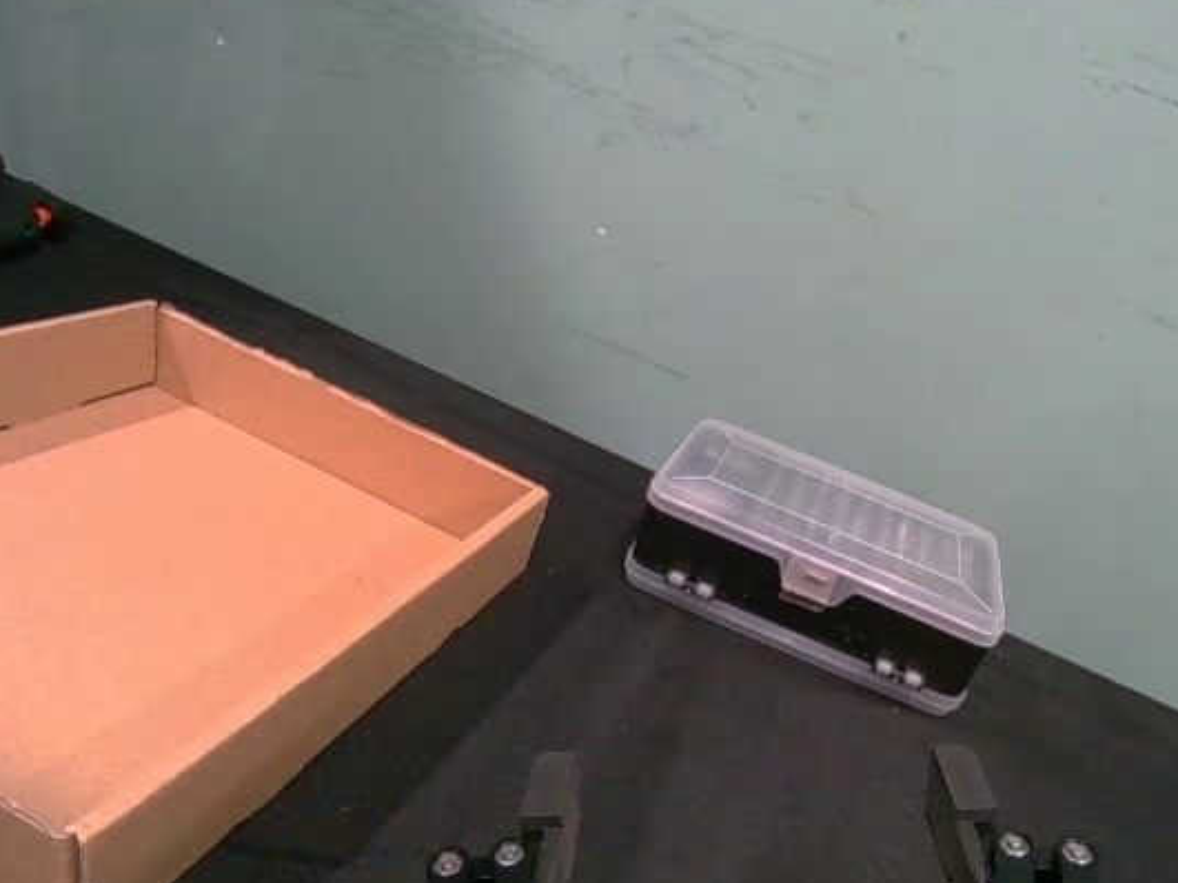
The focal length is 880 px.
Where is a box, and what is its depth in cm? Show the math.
Position in the image: (770, 542)
Edges: (648, 490), (999, 639)
Span in pixels = sqrt((999 - 648)^2 + (639 - 490)^2) = 381 px
Real span: about 15.2 cm
Depth = focal length * real span / span in pixels = 880 * 15.2 / 381 = 35.1 cm
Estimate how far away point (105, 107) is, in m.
0.854
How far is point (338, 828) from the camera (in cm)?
23.8
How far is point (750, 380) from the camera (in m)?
0.725
